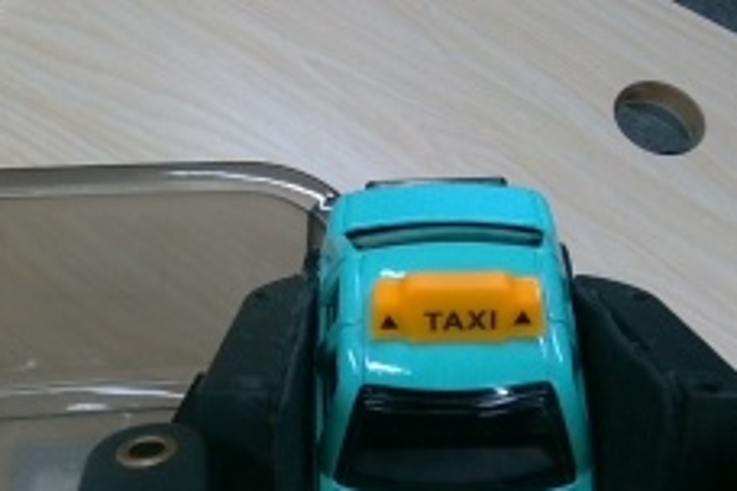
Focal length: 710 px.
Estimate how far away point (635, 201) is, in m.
0.351
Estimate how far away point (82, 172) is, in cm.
19.0
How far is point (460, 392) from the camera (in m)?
0.079
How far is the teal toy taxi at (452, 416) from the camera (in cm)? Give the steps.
Actual span ~ 3.0 cm
Edge pixels: (318, 416), (583, 416)
Apparent span = 583 - 318 = 265 px
Distance = focal length * actual span / apparent span = 710 * 3.0 / 265 = 8.0 cm
